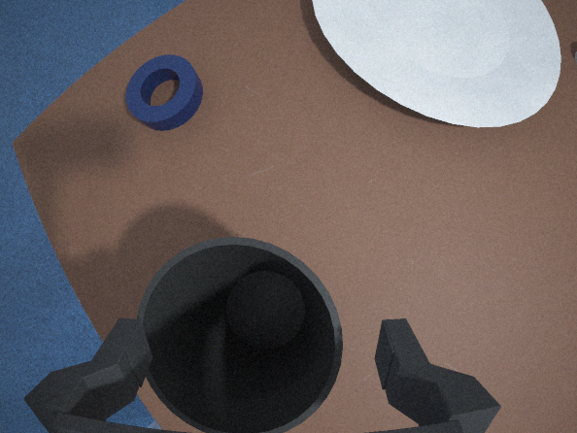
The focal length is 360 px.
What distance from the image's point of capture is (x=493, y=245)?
23.4cm

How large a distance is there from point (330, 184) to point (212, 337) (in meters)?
0.128

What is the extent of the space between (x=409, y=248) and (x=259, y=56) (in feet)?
0.600

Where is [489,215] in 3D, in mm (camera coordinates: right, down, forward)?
(148, -2, 237)

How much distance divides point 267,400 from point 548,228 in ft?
0.795

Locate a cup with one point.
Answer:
(240,338)

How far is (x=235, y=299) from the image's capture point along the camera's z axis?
9.29 inches

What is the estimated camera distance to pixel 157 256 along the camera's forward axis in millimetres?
247

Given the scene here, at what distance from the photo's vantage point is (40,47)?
1133 mm

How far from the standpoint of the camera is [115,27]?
1.111 meters

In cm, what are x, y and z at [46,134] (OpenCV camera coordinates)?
(-21.8, -7.6, 26.7)

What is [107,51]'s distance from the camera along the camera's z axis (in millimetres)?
1098

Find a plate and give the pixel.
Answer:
[443,38]

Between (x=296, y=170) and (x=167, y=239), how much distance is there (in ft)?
0.343

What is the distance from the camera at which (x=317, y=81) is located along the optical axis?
25.7 centimetres

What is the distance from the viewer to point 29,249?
1.021 m
